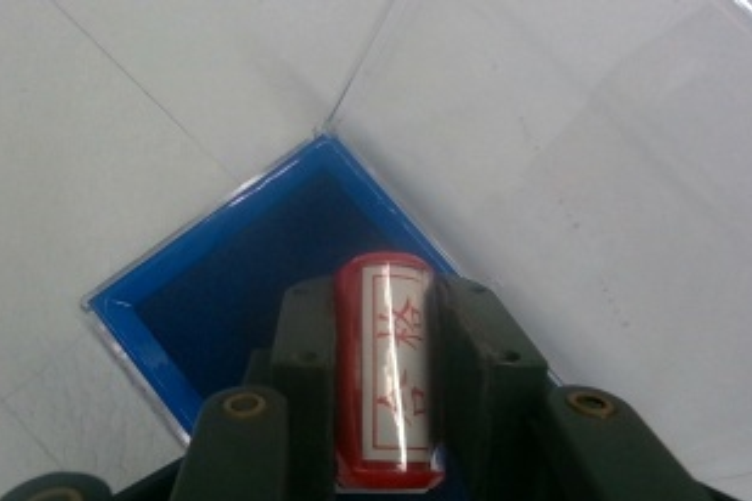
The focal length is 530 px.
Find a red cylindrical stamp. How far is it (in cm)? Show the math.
Pixel: (383, 283)
Edge pixels: (389, 254), (389, 490)
Size in the image = 490 - 254 = 236 px
Actual size ≈ 3.9 cm
Distance = focal length · actual size / size in the image = 530 · 3.9 / 236 = 8.8 cm
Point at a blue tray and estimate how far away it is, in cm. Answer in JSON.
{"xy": [188, 307], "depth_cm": 14.1}
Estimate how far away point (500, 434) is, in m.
0.07
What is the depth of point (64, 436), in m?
0.14
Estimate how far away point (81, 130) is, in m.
0.17
